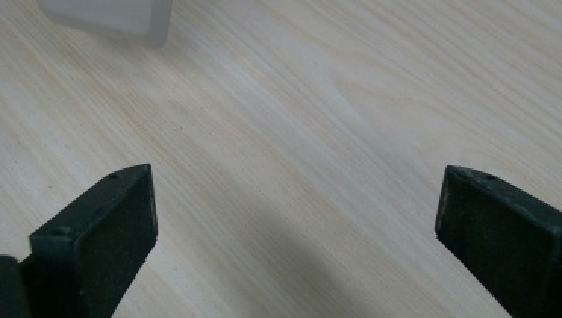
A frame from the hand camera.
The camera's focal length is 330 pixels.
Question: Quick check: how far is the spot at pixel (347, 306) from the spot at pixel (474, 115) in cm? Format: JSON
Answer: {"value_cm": 12.1}

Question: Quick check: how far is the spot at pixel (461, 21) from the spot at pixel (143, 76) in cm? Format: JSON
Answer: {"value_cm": 18.8}

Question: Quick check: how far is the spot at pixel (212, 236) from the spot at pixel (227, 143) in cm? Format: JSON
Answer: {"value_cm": 4.8}

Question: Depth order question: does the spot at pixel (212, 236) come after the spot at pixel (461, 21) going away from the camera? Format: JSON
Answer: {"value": false}

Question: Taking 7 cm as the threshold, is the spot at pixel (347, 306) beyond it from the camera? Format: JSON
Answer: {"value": true}

